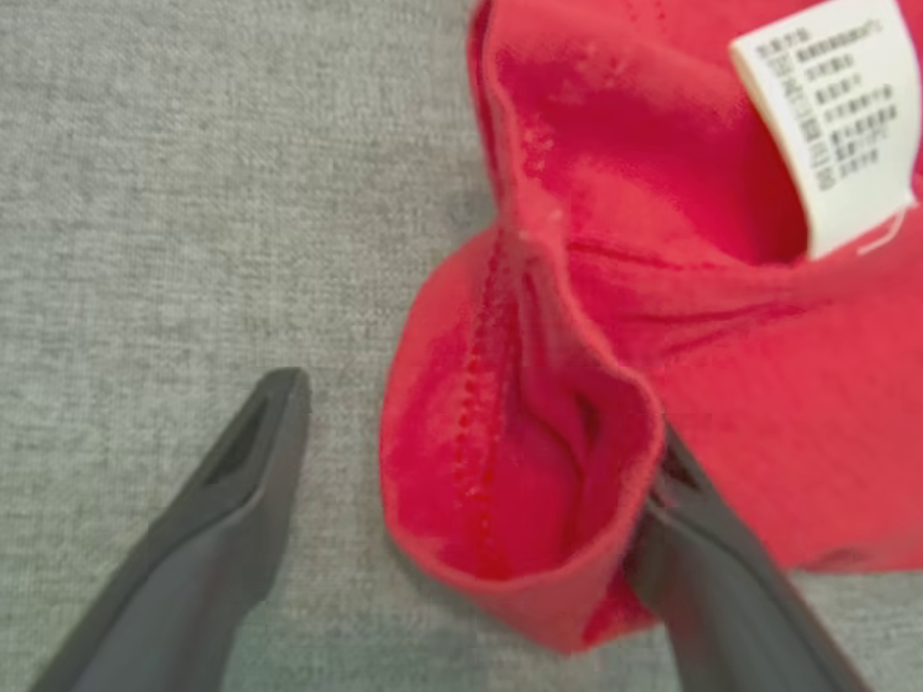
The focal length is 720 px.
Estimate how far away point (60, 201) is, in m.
0.10
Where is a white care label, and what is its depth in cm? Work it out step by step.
Position in the image: (831, 60)
Opposite edges: (805, 9), (888, 222)
Size in pixels = sqrt((888 - 805)**2 + (222 - 9)**2) = 229 px
Physical size ~ 3.3 cm
Depth = focal length * physical size / size in pixels = 720 * 3.3 / 229 = 10.4 cm
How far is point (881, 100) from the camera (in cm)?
9.7
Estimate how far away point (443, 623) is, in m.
0.09
